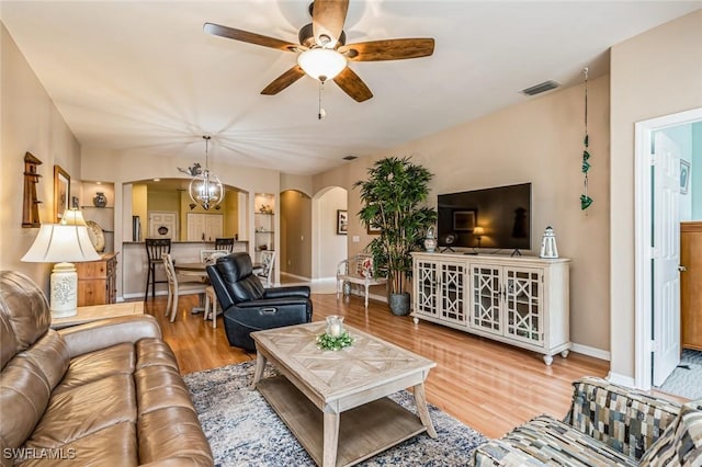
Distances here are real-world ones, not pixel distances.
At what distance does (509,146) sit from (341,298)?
3850 millimetres

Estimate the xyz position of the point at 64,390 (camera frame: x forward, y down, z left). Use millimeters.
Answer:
(1627, 773, 1409)

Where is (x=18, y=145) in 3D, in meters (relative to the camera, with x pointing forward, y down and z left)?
(2.61, -0.70, 2.62)

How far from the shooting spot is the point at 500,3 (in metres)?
2.11

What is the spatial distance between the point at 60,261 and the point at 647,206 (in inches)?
174

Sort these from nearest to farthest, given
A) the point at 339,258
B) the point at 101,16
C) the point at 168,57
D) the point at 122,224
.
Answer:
1. the point at 101,16
2. the point at 168,57
3. the point at 122,224
4. the point at 339,258

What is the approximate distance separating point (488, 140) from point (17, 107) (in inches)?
182

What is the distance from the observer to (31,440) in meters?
1.23

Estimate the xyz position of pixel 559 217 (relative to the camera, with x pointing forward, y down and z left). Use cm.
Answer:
(350, -17, -221)

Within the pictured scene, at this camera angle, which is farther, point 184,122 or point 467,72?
point 184,122

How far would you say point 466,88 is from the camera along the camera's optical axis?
3.36 meters

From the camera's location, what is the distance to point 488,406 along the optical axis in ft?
7.68

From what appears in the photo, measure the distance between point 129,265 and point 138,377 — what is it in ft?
18.2

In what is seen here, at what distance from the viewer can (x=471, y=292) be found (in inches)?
151

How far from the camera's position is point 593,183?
3.24m

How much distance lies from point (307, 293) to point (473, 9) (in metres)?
3.06

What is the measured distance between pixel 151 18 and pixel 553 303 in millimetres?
4018

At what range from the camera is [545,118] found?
360 centimetres

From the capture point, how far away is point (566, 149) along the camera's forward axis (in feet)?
11.3

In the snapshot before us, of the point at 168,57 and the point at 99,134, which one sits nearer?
the point at 168,57

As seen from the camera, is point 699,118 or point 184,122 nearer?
point 699,118

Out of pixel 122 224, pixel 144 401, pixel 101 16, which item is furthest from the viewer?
pixel 122 224

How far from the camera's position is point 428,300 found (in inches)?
173
